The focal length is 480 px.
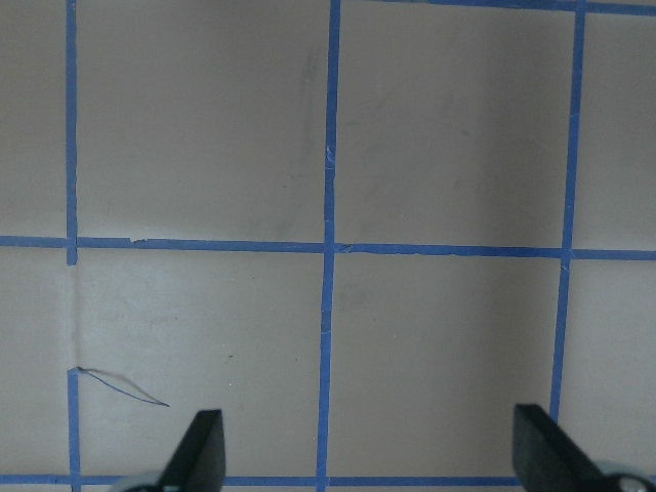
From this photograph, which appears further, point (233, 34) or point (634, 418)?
point (634, 418)

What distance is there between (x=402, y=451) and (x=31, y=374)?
378 mm

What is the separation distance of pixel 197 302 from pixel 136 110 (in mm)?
192

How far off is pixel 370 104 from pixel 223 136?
0.14 m

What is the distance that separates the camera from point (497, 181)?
470 millimetres

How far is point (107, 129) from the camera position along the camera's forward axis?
1.471ft

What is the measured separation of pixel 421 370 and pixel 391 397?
41mm

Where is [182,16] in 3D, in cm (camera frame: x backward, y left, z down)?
(-44.2, 13.7, -21.3)

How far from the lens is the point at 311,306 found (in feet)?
1.55

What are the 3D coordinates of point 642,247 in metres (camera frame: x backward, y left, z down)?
(-0.483, -0.317, 0.002)

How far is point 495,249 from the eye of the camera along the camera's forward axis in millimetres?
476

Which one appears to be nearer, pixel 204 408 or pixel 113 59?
pixel 113 59

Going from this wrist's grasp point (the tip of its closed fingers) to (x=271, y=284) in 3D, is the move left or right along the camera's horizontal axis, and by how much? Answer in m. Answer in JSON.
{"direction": "left", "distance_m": 0.070}

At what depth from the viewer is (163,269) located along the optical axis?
18.22 inches

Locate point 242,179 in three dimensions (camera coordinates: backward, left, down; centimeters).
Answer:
(-45.9, 8.4, -6.4)

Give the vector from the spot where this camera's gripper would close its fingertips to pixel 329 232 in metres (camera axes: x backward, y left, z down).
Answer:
(-0.307, 0.012, -0.071)

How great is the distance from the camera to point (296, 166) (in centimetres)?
46.0

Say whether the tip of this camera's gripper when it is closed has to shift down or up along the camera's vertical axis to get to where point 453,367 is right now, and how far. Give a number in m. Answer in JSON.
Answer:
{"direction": "down", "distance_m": 0.066}

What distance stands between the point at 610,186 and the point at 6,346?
0.62 meters

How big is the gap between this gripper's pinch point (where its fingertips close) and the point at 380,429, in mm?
355

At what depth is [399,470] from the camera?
0.49m

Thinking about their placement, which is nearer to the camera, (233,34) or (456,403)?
(233,34)

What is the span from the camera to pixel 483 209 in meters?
0.47

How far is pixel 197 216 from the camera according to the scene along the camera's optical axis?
460 mm

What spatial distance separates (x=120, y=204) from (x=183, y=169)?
6.9 centimetres
